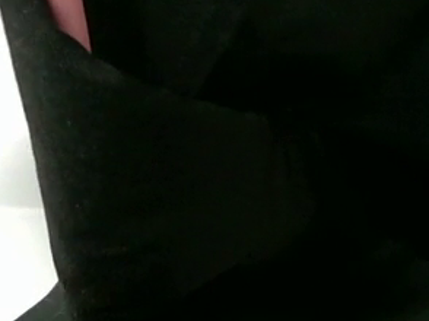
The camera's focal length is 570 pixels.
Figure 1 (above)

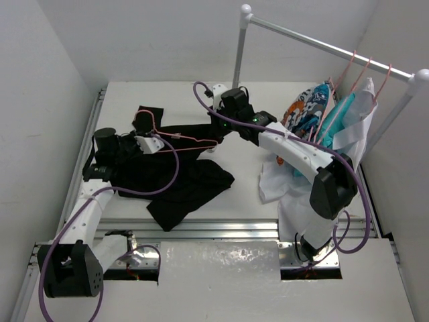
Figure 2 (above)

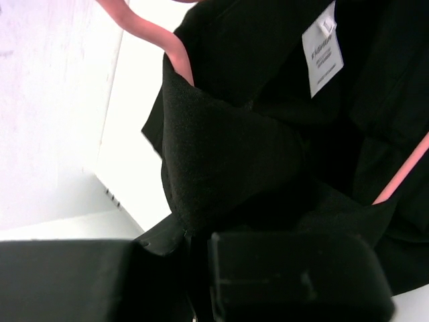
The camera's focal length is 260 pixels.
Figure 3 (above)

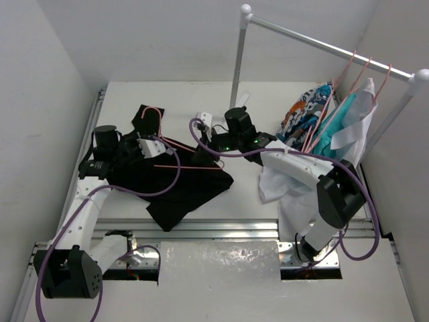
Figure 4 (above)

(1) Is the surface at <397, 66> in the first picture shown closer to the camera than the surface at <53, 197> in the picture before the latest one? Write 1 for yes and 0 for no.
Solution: 1
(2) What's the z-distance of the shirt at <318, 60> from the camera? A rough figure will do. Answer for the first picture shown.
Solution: 13 centimetres.
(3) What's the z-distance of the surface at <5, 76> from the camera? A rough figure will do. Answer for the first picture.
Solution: 60 centimetres.
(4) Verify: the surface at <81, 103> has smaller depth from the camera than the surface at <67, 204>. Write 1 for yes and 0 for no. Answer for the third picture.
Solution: 1
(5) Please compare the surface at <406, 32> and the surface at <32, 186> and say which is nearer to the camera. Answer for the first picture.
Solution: The surface at <406, 32>.
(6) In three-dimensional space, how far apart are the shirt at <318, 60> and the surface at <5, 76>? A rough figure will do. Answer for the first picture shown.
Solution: 53 centimetres.
